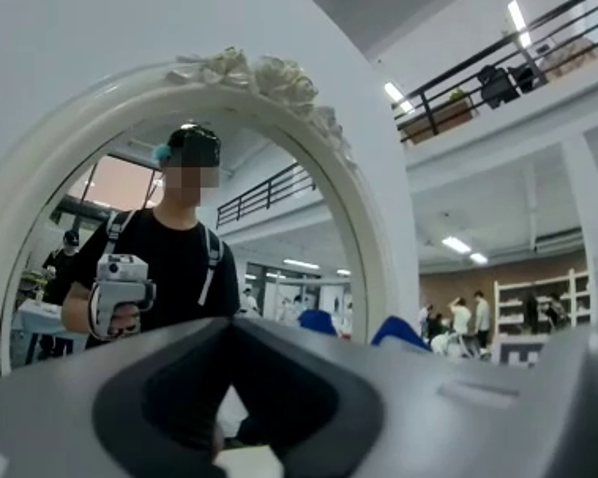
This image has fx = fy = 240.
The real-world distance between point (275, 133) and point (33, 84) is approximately 31.0 cm.
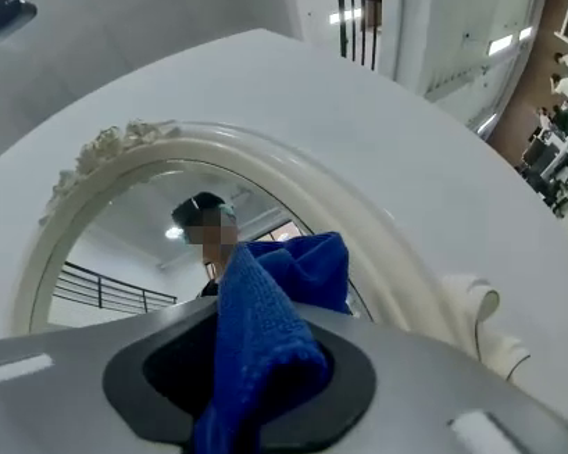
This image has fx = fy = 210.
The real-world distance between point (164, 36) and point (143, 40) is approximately 35.1 cm.
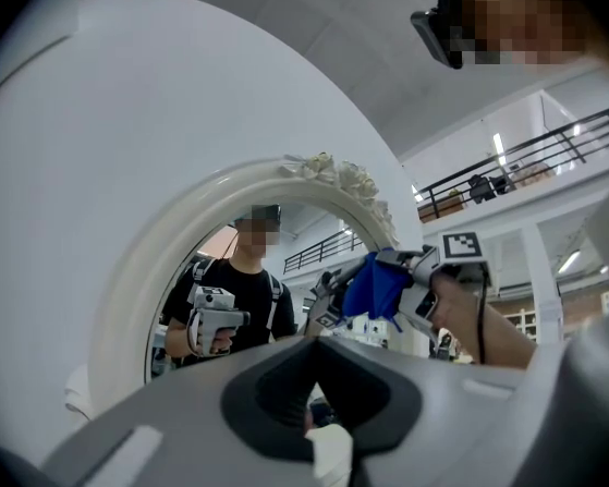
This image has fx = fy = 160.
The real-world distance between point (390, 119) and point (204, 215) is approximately 428.9 cm.
